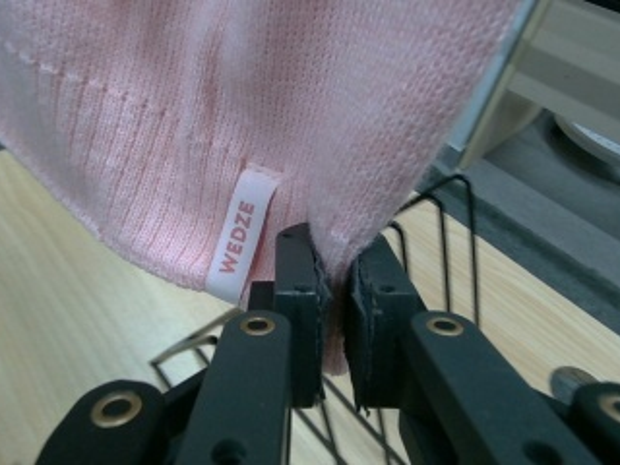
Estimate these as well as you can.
(1) Along the viewing direction, how far away is the spot at pixel (572, 314) in cm?
Solution: Around 39.7 centimetres
(2) Measure the spot at pixel (576, 237) to the spot at pixel (547, 279), straight line. Use cm.
Solution: Around 23.9 centimetres
(3) which is deeper the spot at pixel (576, 237) or the spot at pixel (154, 196)
Solution: The spot at pixel (576, 237)
(4) closest to cam between the spot at pixel (113, 365) and the spot at pixel (477, 123)?
Solution: The spot at pixel (113, 365)
(5) Which is closer to the camera if you compare the spot at pixel (402, 221) and the spot at pixel (547, 279)?
Solution: The spot at pixel (402, 221)
(6) Please determine how far apart the spot at pixel (477, 123) and the spot at pixel (572, 314) are. Use cm.
Solution: Around 112.3 centimetres
(7) Distance of the spot at pixel (402, 221) relative to the spot at pixel (154, 196) in cm?
Solution: Around 35.0 centimetres
